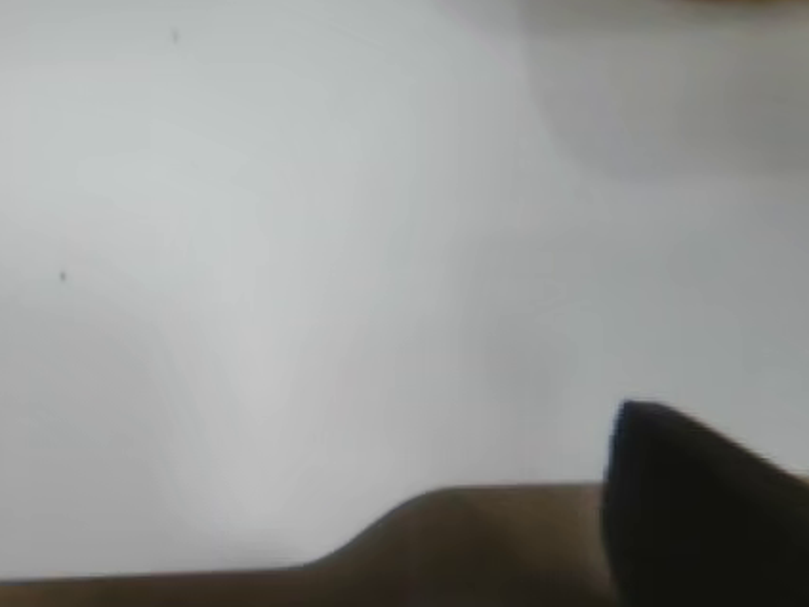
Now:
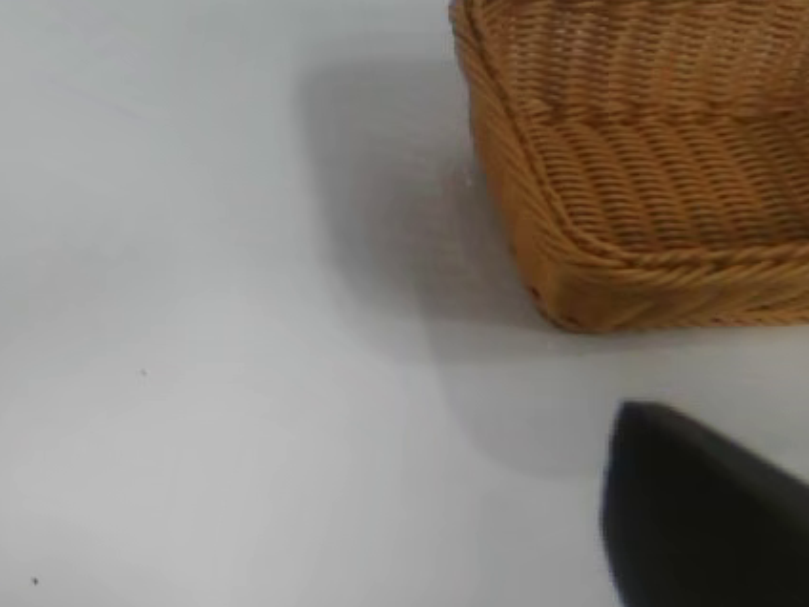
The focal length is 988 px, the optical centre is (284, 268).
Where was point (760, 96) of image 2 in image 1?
out of view
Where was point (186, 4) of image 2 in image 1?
out of view
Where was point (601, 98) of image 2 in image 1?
out of view
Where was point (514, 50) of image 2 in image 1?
out of view
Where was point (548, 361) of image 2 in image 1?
[663, 33]
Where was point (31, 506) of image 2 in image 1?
[58, 183]
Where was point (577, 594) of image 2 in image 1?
[650, 305]
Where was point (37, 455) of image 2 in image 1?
[61, 123]
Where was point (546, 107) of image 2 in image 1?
out of view
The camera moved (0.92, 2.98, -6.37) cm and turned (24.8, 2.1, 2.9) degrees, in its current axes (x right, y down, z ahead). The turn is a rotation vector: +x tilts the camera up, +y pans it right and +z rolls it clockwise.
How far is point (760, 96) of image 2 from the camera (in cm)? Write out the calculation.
Match in image 1: out of view, so can't triangulate
Depth by eye ≈ 55.3 cm
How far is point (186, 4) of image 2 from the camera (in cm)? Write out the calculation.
Match in image 1: out of view, so can't triangulate
Depth by eye ≈ 59.2 cm
